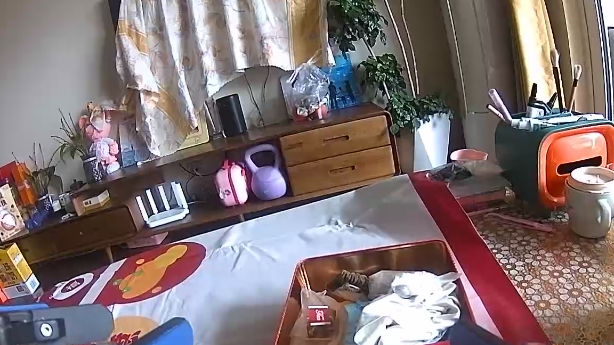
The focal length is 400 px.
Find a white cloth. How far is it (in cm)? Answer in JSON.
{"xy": [406, 314], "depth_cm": 32.8}
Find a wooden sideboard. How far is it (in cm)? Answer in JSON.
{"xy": [337, 140], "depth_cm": 182.3}
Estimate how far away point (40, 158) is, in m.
2.066
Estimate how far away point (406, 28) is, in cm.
174.9
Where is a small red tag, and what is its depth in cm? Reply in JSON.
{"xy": [318, 314], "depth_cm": 39.3}
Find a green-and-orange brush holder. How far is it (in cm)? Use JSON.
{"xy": [556, 149], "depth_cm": 52.0}
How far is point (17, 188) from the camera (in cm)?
202.6
